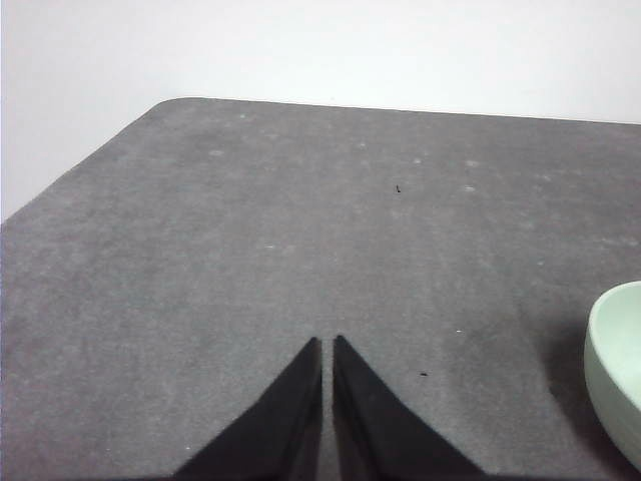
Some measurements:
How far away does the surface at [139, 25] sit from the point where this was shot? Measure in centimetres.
~66.1 centimetres.

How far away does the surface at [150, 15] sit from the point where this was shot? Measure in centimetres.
~65.4 centimetres.

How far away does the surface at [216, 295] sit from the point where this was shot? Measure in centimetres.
~32.3 centimetres.

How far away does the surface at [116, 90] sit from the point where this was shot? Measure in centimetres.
~71.2 centimetres.

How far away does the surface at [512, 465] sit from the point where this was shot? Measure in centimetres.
~22.5 centimetres.

